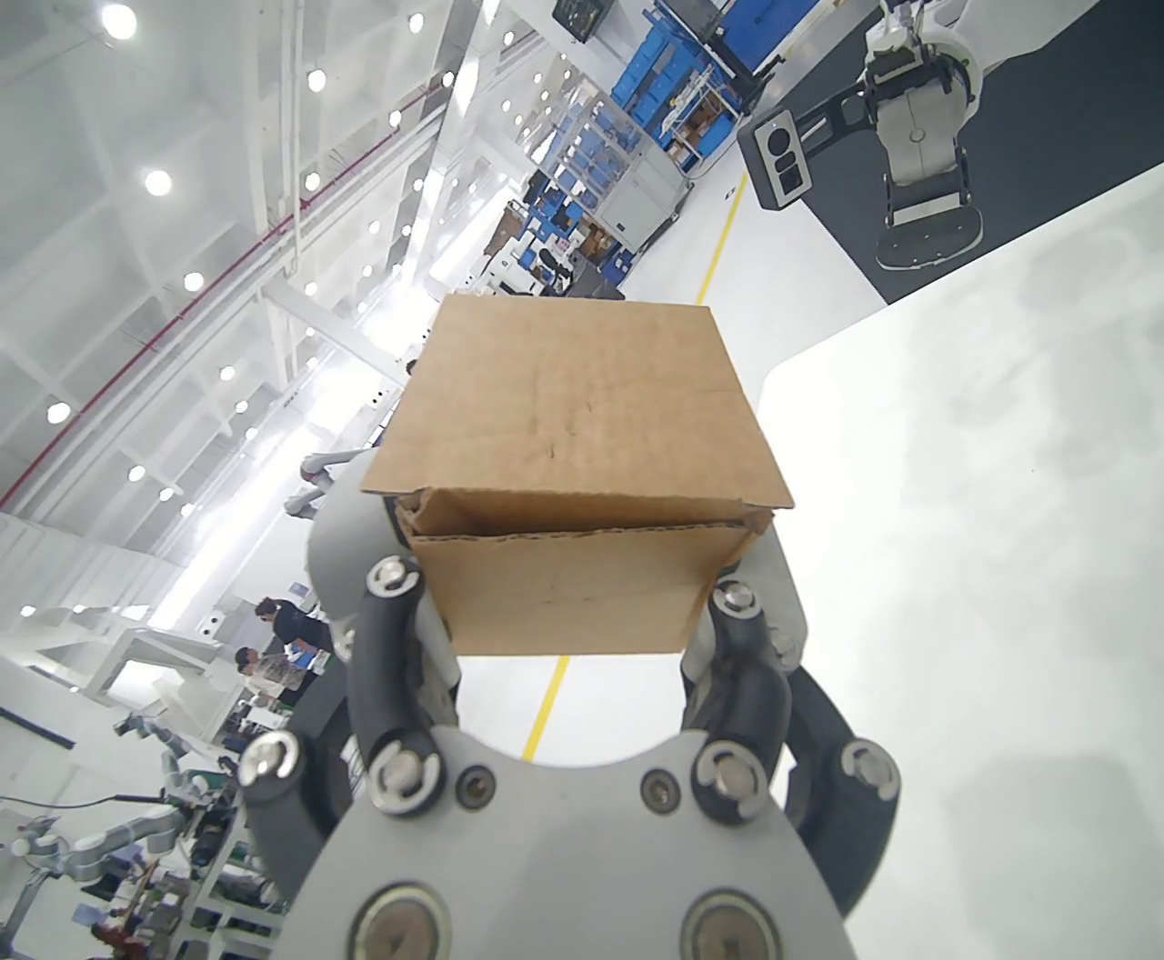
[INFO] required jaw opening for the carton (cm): 8.0
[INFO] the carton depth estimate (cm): 8.5
